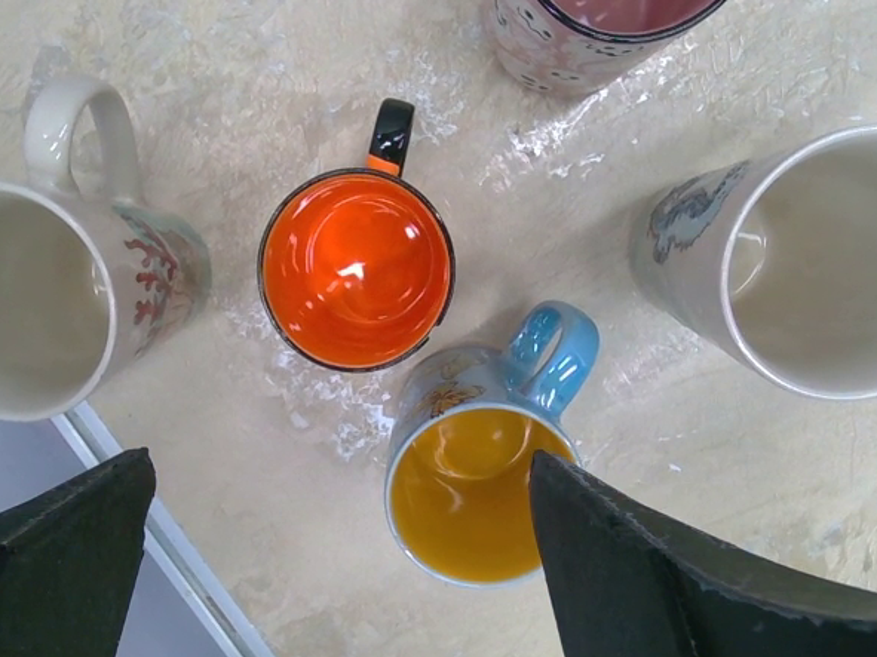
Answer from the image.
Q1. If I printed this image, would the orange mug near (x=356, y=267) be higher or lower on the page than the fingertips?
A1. Higher

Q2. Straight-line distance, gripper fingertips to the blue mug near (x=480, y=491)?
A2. 22.8 centimetres

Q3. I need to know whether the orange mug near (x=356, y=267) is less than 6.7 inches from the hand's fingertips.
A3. Nope

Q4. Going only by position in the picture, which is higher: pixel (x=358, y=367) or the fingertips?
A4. Pixel (x=358, y=367)

